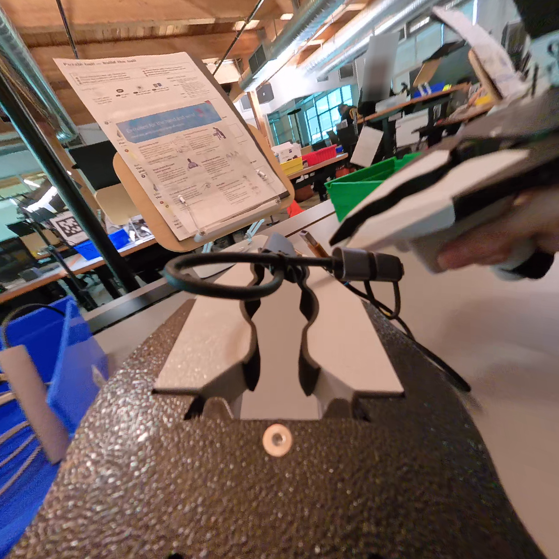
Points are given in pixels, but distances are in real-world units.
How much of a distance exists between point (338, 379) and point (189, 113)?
25.41 inches

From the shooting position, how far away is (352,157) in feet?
11.050

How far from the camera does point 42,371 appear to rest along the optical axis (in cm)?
33.2

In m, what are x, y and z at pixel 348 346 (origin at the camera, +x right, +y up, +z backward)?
(0.022, -0.022, -0.076)

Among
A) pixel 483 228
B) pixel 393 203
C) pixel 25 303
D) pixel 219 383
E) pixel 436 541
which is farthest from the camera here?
pixel 25 303

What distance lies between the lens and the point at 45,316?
32.9 centimetres

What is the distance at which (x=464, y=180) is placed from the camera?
0.127m

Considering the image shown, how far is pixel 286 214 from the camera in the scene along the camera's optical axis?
4465mm

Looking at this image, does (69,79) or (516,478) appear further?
(69,79)

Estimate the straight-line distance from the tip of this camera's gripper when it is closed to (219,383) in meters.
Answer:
0.099

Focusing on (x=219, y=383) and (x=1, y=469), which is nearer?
(x=219, y=383)

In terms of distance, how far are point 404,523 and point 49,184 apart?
184.9cm

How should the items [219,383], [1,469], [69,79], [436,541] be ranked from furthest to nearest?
[69,79] > [1,469] > [219,383] > [436,541]

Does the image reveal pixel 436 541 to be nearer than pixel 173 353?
Yes

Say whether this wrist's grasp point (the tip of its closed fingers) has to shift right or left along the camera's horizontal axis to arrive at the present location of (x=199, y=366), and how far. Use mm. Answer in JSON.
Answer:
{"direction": "left", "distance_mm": 24}

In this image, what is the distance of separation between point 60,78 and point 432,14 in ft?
18.063

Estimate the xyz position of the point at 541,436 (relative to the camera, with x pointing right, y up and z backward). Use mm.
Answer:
(152, -91, -136)

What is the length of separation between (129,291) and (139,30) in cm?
552.3

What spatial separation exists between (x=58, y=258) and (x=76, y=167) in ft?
15.914

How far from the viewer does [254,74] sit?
4.927 m

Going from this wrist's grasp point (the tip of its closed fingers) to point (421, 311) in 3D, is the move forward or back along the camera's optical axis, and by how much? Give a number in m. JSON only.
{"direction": "forward", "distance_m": 0.099}

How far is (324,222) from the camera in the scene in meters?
0.657

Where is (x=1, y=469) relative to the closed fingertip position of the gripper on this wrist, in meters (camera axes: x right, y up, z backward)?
(-0.274, -0.201, -0.078)

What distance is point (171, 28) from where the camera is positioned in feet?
13.576

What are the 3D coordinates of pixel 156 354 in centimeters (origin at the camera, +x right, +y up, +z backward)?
(-3.8, -2.3, -7.3)

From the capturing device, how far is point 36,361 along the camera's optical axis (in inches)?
12.90

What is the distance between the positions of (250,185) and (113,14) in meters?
4.600
